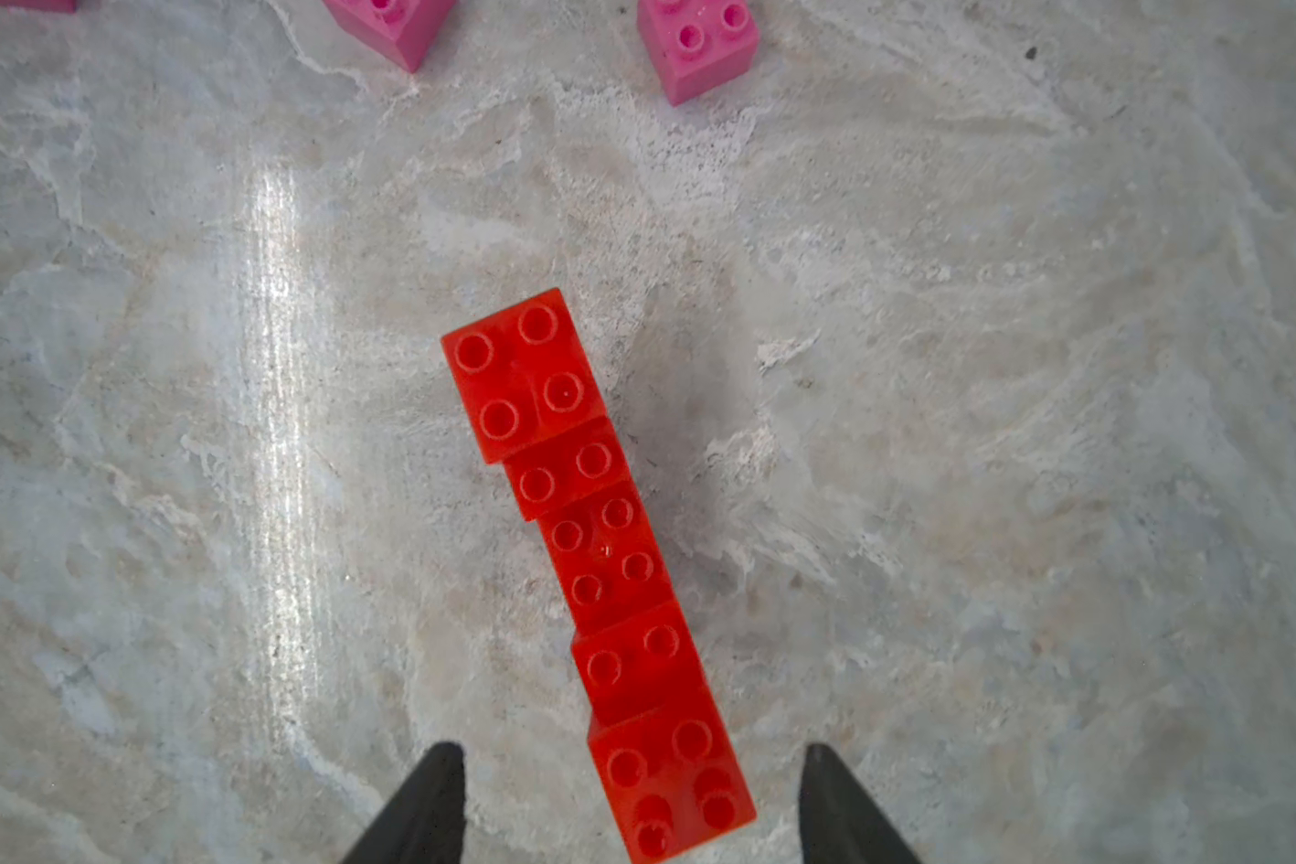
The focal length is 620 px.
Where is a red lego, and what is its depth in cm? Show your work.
Position in the image: (518, 363)
Endpoints: (462, 402), (583, 351)
Span in pixels = sqrt((583 - 462)**2 + (402 - 351)**2) = 131 px
True span ~ 3.1 cm
Distance from the camera = focal length * true span / span in pixels = 620 * 3.1 / 131 = 14.7 cm
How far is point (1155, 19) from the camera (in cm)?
23.1
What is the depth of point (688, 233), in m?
0.225
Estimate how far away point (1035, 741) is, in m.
0.234
